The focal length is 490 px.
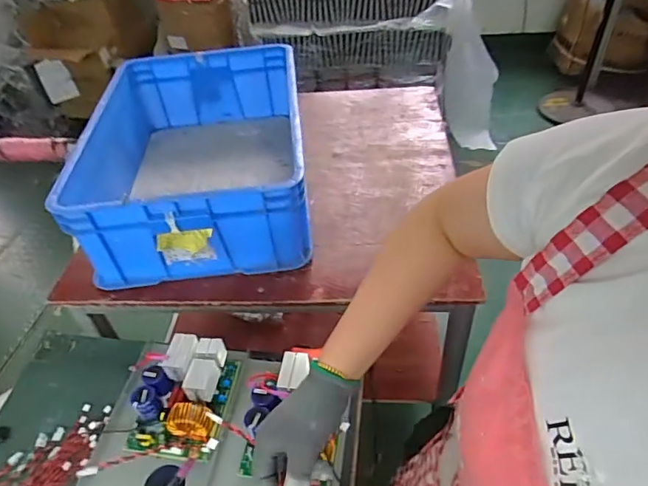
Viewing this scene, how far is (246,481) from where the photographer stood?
0.620 metres

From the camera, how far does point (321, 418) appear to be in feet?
1.497

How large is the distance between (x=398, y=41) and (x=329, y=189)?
4.821 feet

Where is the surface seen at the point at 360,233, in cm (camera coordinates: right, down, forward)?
(7.5, -2.0, 98.1)

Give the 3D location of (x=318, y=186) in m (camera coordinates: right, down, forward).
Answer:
(-0.013, -0.126, 1.079)

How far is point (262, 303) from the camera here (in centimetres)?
87.6

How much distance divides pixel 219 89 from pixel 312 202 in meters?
0.455

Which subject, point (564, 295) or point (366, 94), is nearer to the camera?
point (564, 295)

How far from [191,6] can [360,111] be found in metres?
1.644

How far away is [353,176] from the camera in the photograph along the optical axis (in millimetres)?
1119

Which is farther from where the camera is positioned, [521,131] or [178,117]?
[521,131]

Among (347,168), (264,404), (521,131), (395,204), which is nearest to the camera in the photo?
(264,404)

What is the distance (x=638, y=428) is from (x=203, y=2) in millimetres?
2776

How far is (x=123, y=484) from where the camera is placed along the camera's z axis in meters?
0.639

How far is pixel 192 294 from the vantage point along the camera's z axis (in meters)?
0.883

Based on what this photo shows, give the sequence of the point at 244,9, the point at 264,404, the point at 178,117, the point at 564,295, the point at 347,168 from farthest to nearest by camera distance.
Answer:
the point at 244,9 > the point at 178,117 > the point at 347,168 > the point at 264,404 > the point at 564,295

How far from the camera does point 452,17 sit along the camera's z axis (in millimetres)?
2248

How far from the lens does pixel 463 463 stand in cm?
33.9

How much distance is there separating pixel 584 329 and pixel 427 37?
2.259m

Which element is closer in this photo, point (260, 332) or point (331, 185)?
point (331, 185)

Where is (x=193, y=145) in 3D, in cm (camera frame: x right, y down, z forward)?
(-33.3, -25.0, 124.2)

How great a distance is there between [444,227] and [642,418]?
252mm

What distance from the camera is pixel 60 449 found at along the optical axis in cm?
75.5
